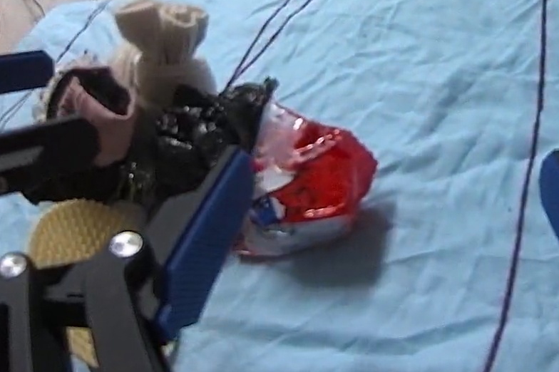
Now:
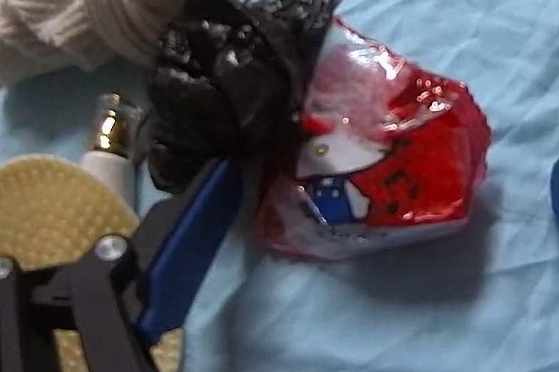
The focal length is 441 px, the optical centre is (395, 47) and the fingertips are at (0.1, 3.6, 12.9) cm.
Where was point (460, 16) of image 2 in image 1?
[371, 87]
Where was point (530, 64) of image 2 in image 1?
[419, 114]
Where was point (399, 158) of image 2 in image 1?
[303, 179]
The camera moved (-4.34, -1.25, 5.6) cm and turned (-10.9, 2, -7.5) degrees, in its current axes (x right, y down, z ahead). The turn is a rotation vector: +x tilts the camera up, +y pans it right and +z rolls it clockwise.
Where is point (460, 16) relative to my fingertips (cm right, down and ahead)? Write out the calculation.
Match in image 1: (371, 87)
Lens distortion: small
With the camera's turn undone = (371, 87) rotated by (10.9, -2, 7.5) degrees = (356, -1)
Shift in x = 356 − 460 = -104 px
Pixels from centre = 356 − 395 = -39 px
Depth = (focal length × move right − pixels from centre × move ahead) / shift = (441 × (-4.34) − (-39) × 5.6) / (-104) = (-1913.94 − (-218.4)) / (-104) = -1695.54 / (-104) = 16.3 cm
Right of the camera = (x − centre x) × depth / focal length = (460 − 395) × 16.3 / 441 = 2.4 cm
Down from the camera = (y − centre y) × depth / focal length = (16 − 47) × 16.3 / 441 = -1.1 cm
Offset = (right, down, depth) − fingertips = (2.4, -1.1, 16.3) − (0.1, 3.6, 12.9) = (2.3, -4.7, 3.4) cm
Would closing now pinch that exact spot? no
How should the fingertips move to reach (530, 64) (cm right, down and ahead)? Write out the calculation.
Match in image 1: (419, 114)
Lens distortion: small
With the camera's turn undone = (419, 114) rotated by (10.9, -2, 7.5) degrees = (400, 31)
Shift in x = 400 − 530 = -130 px
Pixels from centre = 400 − 395 = 5 px
Depth = (focal length × move right − pixels from centre × move ahead) / shift = (441 × (-4.34) − 5 × 5.6) / (-130) = (-1913.94 − 28) / (-130) = -1941.94 / (-130) = 14.9 cm
Right of the camera = (x − centre x) × depth / focal length = (530 − 395) × 14.9 / 441 = 4.6 cm
Down from the camera = (y − centre y) × depth / focal length = (64 − 47) × 14.9 / 441 = 0.6 cm
Offset = (right, down, depth) − fingertips = (4.6, 0.6, 14.9) − (0.1, 3.6, 12.9) = (4.5, -3.0, 2.0) cm
Would closing now pinch that exact spot? no
